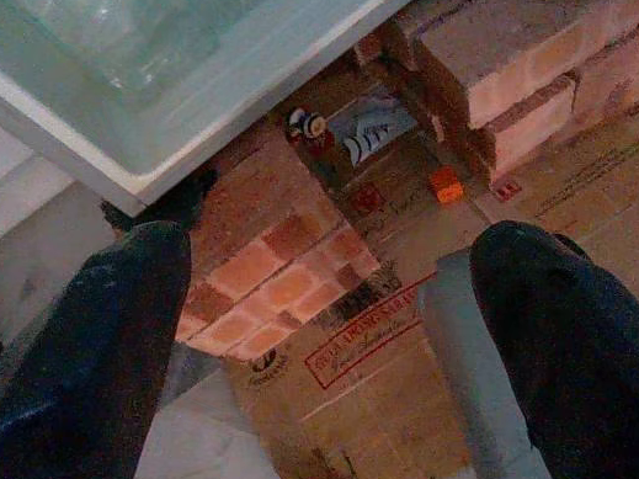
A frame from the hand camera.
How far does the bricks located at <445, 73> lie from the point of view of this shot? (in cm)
Looks like 45.0 cm.
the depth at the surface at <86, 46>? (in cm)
45.1 cm.
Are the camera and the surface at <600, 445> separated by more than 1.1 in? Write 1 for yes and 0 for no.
1
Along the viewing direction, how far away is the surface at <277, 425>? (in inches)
22.0 in or so.
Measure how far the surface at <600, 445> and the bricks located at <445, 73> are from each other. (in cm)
42.9 cm
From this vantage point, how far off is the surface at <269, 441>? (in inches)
It's roughly 21.8 in from the lens.
